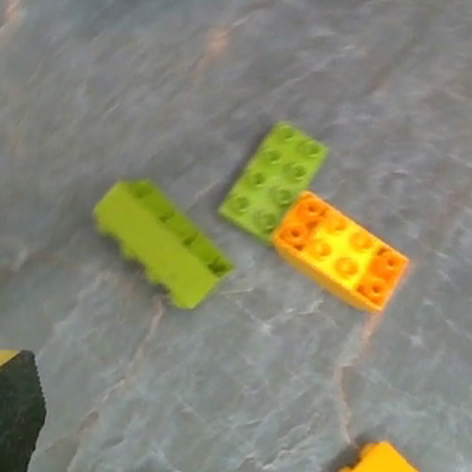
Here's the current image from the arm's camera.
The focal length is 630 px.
(1) If the picture were gradually cropped from its left side, which of the orange oblong brick at 341,250 or the green oblong brick at 162,242 would survive longer?
[A] the orange oblong brick
[B] the green oblong brick
Solution: A
(2) If the photo were rotated 180 degrees, which side of the flat green brick at 274,181 would the green oblong brick at 162,242 be on, left or right?
[A] right
[B] left
Solution: A
(3) Suppose the picture is rotated 270 degrees counterclockwise. Is the orange oblong brick at 341,250 then in the top or bottom half?
[A] top
[B] bottom
Solution: B
